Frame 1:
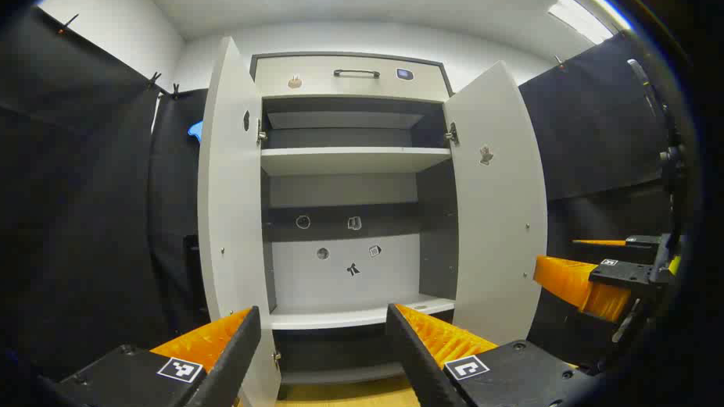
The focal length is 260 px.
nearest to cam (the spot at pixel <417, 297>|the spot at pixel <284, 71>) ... The spot at pixel <284, 71>
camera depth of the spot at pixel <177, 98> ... 87 cm
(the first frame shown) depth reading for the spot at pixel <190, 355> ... 7 cm
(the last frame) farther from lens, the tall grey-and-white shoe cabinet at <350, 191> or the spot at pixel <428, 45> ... The spot at pixel <428, 45>
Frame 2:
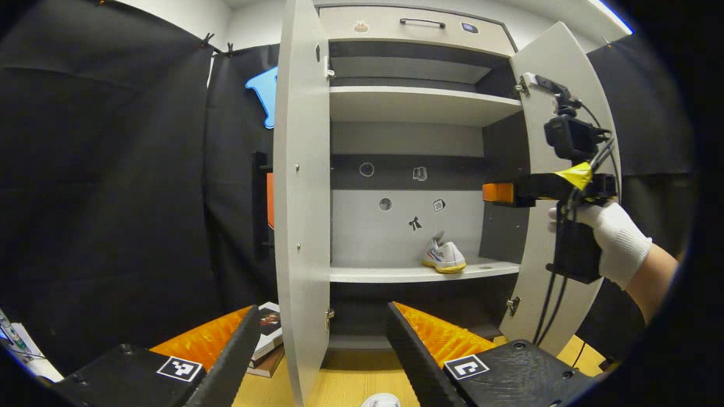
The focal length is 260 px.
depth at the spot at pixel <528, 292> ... 44 cm
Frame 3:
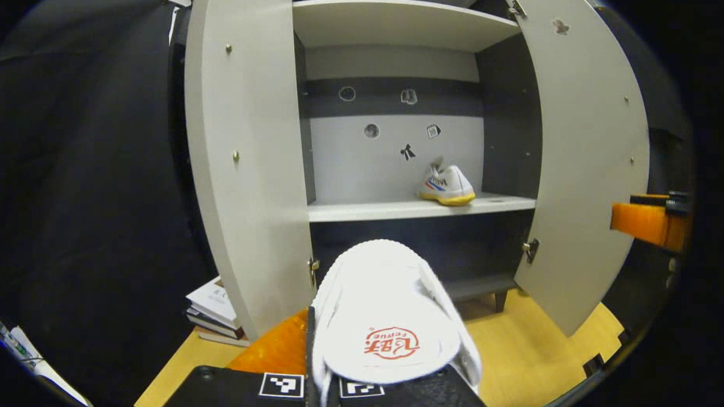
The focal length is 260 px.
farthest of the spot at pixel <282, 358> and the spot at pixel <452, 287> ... The spot at pixel <452, 287>
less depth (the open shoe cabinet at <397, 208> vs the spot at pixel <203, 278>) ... The open shoe cabinet at <397, 208>
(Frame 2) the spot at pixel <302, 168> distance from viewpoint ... 28 cm
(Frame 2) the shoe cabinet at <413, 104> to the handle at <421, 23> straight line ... 25 cm
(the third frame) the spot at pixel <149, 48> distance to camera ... 49 cm
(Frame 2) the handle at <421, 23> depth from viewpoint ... 45 cm
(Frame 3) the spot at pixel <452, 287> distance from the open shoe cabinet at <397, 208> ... 24 cm
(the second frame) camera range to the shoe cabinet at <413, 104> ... 55 cm
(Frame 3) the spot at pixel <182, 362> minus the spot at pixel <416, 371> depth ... 25 cm
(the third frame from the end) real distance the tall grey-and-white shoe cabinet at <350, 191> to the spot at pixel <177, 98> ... 102 cm
